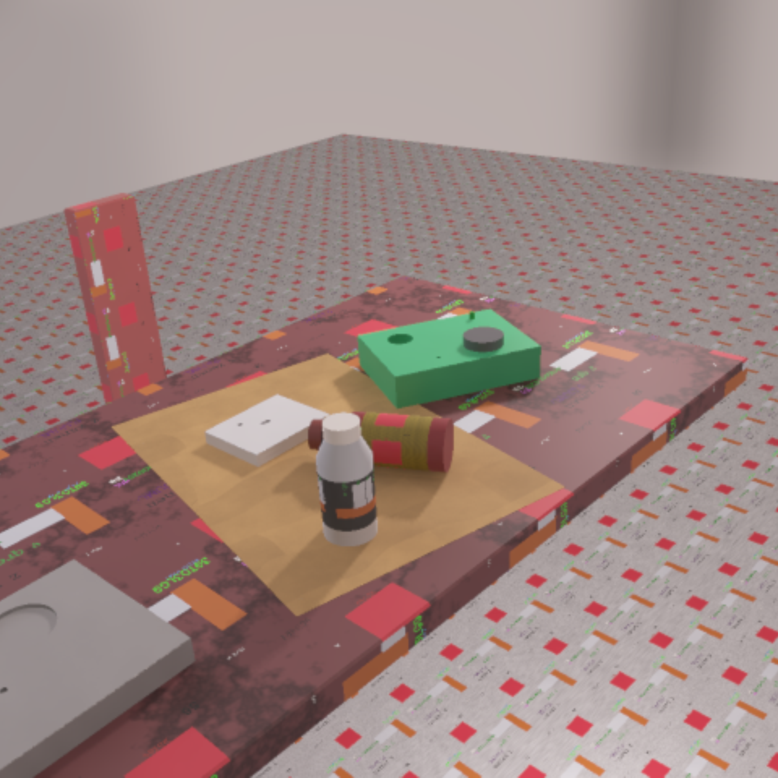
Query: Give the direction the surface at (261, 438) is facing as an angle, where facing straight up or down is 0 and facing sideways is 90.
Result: 0 degrees
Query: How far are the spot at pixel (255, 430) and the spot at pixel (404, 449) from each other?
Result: 17.1 centimeters
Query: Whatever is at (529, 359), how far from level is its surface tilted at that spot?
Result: 90 degrees
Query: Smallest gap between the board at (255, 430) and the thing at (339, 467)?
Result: 12.2 centimeters
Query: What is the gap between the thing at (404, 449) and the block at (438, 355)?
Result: 8.4 centimeters
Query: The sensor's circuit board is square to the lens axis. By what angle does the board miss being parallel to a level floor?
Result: 64 degrees
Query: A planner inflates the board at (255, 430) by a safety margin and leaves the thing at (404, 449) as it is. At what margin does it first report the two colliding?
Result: 2.6 centimeters
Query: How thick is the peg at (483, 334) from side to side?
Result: 4.4 centimeters
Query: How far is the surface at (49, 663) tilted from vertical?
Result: 90 degrees
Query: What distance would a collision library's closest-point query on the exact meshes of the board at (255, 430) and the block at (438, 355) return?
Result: 7.5 centimeters
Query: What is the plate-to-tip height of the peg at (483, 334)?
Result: 1.1 centimeters
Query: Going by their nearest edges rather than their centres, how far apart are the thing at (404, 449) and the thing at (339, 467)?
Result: 6.4 centimeters
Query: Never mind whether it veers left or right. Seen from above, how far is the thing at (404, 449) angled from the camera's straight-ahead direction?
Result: 74 degrees
